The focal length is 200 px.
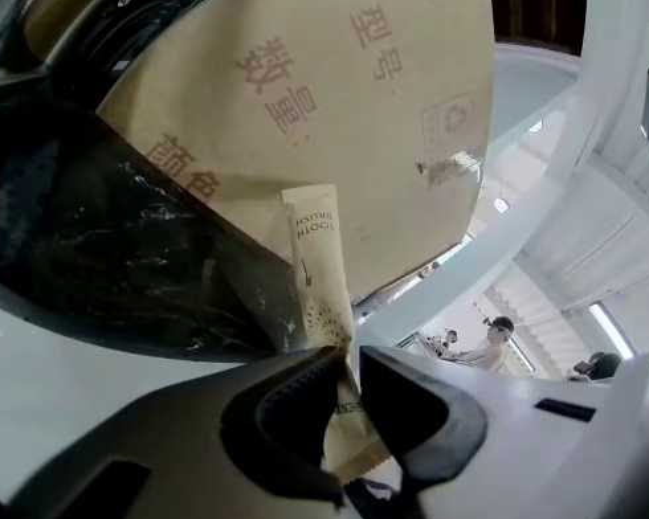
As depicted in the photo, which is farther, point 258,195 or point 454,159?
point 454,159

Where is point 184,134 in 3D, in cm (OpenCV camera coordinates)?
(-9.4, -8.1, 10.6)

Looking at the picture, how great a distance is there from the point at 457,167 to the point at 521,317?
4.661 meters

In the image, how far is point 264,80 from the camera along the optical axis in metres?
0.097

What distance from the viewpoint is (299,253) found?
0.387 feet

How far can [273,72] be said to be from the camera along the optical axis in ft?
0.312

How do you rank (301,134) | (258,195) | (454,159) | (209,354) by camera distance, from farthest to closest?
(454,159) > (258,195) > (301,134) > (209,354)

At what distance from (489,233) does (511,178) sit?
3.070 meters

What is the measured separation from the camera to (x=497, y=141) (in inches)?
20.01

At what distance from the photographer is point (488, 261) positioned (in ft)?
3.446

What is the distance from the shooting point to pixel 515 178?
252.5 centimetres

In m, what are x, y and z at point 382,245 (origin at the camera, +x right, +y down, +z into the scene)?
(0.088, -0.021, 0.296)

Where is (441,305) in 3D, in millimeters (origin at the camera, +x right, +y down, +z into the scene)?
(721, 292, 1103)

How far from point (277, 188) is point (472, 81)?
8.26 inches

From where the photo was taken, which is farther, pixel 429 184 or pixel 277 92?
pixel 429 184

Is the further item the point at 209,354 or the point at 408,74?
the point at 408,74

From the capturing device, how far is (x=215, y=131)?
113 millimetres

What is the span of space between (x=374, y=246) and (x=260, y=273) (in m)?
0.185

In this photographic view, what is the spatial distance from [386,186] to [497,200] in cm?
495.4

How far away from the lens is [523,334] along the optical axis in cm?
278.5

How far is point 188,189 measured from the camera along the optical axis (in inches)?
5.40

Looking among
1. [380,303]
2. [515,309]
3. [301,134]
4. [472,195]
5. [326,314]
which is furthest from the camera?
[515,309]

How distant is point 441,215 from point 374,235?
0.407 ft
